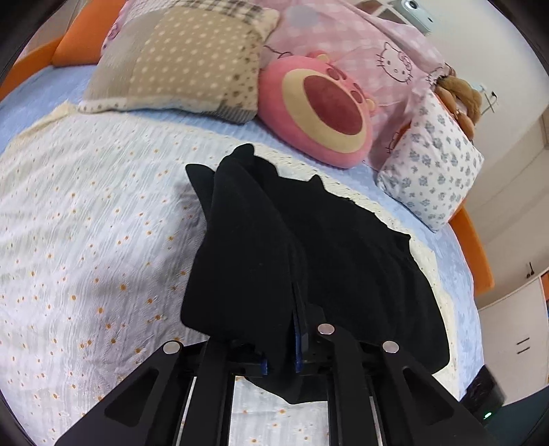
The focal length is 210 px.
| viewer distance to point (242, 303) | 3.7 inches. |
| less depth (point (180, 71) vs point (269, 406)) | Point (269, 406). |
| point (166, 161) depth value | 10.7 inches. |
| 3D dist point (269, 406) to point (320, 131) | 18.8 inches. |
